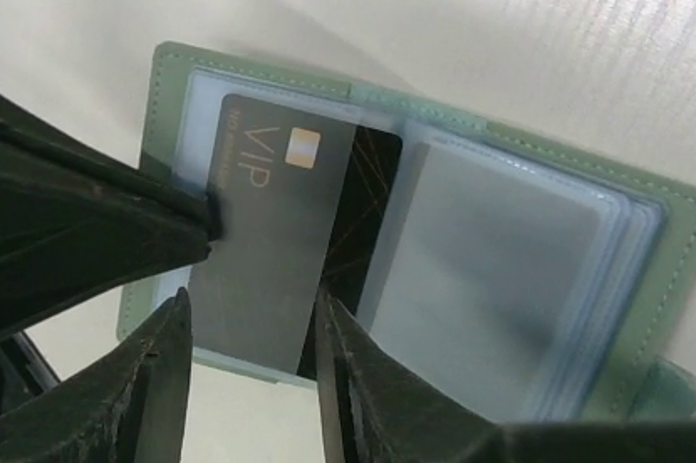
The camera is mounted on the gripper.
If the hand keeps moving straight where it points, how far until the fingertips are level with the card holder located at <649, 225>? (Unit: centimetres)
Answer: approx. 1.5 centimeters
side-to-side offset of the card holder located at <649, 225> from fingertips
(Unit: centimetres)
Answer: right by 9.2 centimeters
